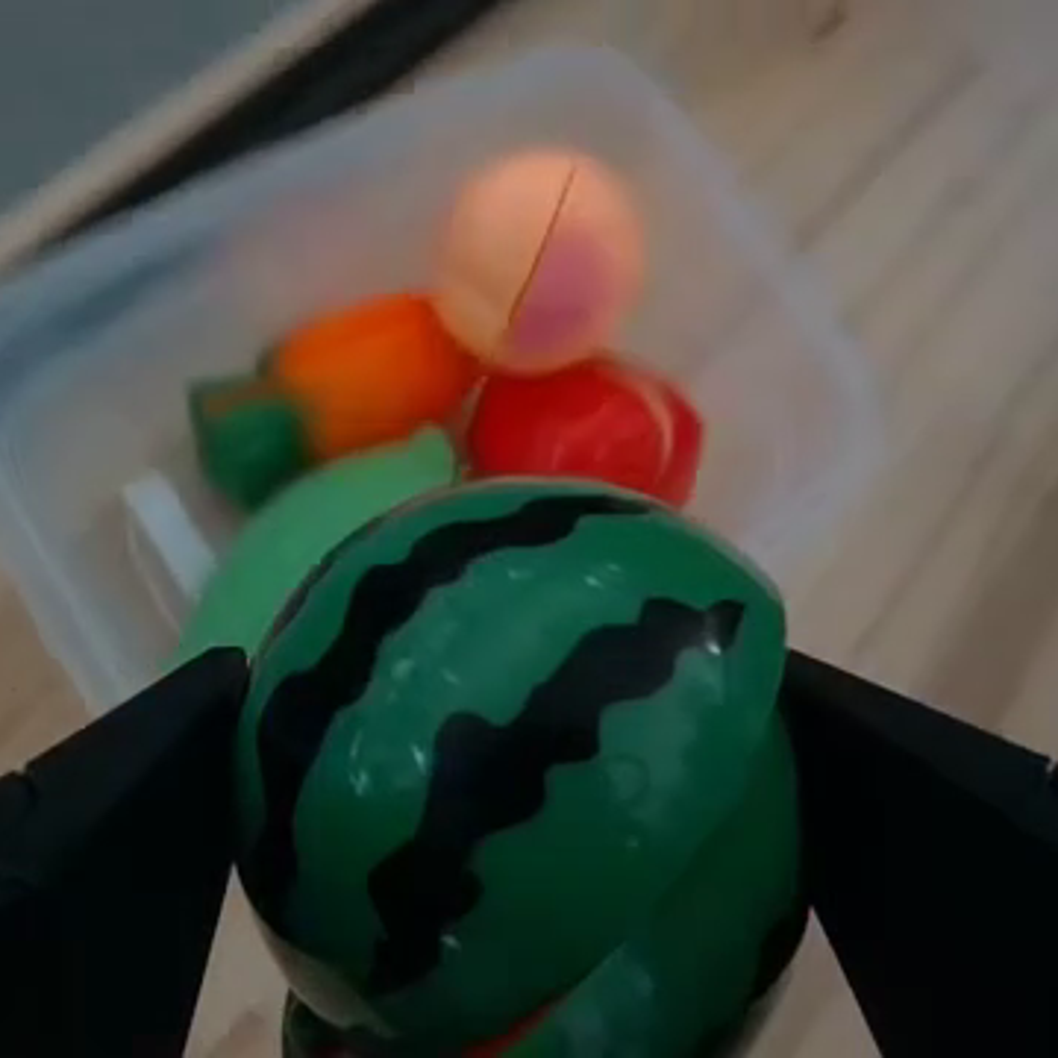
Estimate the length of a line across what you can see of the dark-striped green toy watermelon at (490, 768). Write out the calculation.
Real size ≈ 4.9 cm
Opposite edges: (239, 768), (792, 768)
Size in the image = 792 − 239 = 553 px
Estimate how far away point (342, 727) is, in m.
0.076
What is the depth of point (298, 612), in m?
0.088
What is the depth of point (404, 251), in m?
0.238
